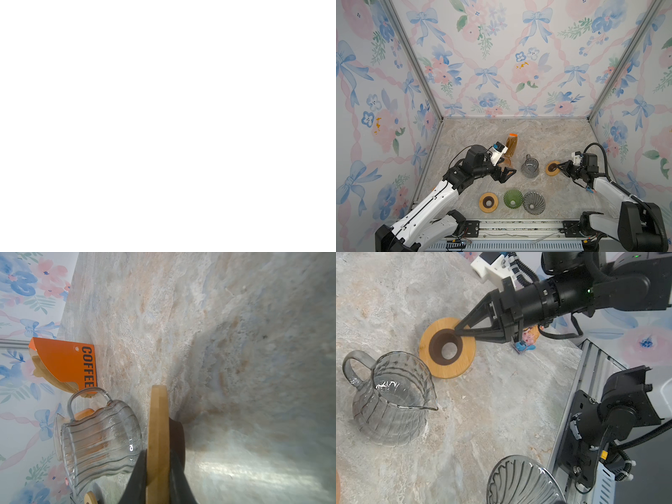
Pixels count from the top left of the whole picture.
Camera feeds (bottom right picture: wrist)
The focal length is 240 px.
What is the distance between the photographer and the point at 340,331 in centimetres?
35.2

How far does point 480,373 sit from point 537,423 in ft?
0.46

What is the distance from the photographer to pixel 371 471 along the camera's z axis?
0.928 feet

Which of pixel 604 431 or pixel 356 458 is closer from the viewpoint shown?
pixel 356 458

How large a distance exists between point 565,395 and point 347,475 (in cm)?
46.2

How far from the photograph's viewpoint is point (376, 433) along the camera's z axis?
29.7cm

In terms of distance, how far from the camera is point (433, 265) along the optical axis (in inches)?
22.91

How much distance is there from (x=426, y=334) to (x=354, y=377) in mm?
144

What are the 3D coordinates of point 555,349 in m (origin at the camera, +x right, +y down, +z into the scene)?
(0.120, -0.067, 0.663)

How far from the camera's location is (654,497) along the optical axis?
0.55 meters

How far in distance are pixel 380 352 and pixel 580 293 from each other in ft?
1.06

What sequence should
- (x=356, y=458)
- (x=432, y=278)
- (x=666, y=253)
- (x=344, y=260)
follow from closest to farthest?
(x=356, y=458), (x=666, y=253), (x=344, y=260), (x=432, y=278)

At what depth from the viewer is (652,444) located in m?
0.65

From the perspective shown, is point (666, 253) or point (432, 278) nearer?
point (666, 253)

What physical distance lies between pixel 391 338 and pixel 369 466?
22.0 centimetres

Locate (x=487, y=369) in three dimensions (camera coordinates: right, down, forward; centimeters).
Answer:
(-3.9, -1.5, 49.5)

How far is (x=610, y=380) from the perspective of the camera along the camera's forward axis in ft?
1.58

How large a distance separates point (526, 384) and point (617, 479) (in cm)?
23.1

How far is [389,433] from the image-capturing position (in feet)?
0.98

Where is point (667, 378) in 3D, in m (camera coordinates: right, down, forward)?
(0.218, 0.000, 0.412)

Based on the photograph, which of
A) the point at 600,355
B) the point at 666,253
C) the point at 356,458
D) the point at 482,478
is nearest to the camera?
the point at 356,458

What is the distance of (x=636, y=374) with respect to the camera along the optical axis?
45.1 centimetres

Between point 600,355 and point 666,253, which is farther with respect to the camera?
point 600,355
